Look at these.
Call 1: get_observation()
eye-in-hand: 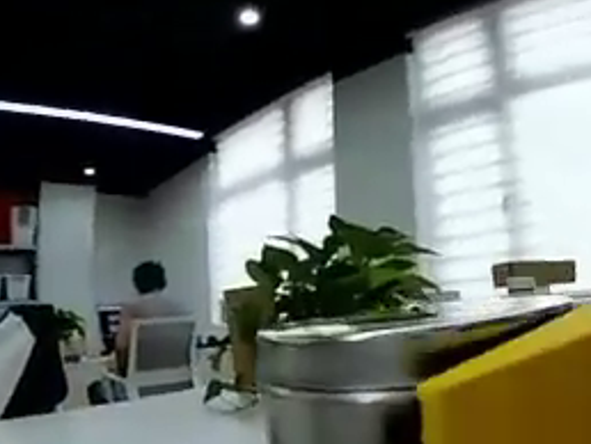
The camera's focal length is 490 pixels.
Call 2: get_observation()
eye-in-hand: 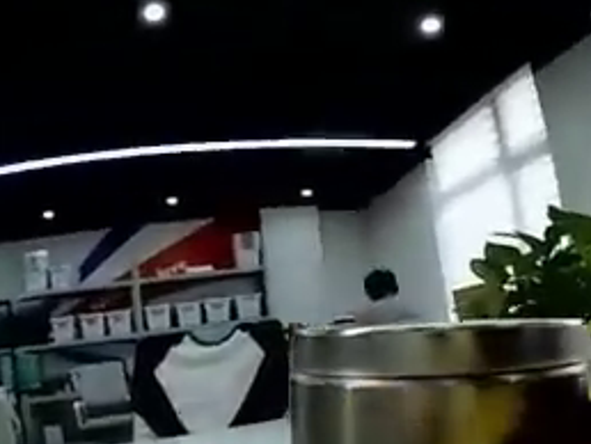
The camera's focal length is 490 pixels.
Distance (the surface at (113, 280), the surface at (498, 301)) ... 4.9 metres
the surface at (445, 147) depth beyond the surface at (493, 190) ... 0.7 metres
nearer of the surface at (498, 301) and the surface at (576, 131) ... The surface at (498, 301)
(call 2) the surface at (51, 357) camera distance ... 4.8 metres
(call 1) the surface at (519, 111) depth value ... 2.3 metres
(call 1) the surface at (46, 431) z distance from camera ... 0.8 metres
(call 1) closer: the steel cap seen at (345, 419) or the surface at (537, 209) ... The steel cap seen at (345, 419)
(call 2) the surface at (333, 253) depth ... 5.7 metres
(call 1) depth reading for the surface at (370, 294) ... 0.9 metres
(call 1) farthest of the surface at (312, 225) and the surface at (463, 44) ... The surface at (312, 225)
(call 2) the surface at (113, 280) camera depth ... 5.1 metres
